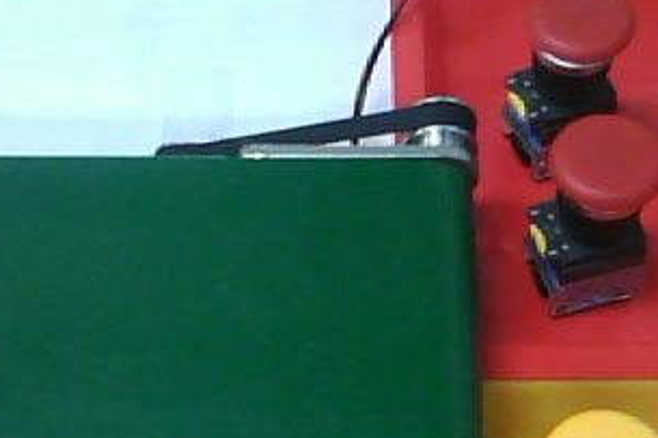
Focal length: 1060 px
**If the robot grabbed at the view's centre and missed the red button seen at [611, 169], which way should the next attempt move, right or left?**
right

**Would the test x < width / 2 evaluate to true for the red button seen at [611, 169]?**
no

